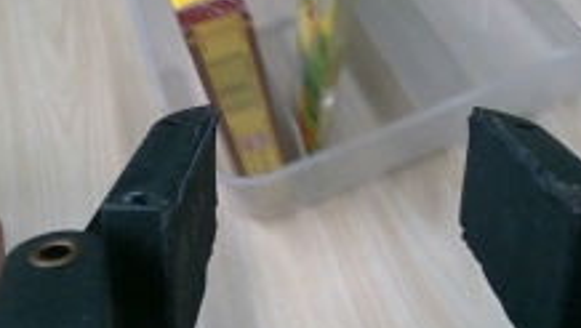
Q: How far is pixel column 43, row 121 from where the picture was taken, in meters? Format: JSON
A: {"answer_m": 0.343}
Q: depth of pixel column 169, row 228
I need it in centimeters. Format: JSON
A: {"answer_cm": 7.3}
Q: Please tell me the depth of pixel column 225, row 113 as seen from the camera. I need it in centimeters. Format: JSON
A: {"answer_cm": 22.4}
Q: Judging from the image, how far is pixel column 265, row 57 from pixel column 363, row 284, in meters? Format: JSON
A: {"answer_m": 0.149}
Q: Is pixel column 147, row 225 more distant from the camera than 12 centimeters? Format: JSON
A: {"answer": false}
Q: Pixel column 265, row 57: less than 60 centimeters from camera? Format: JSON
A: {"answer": true}
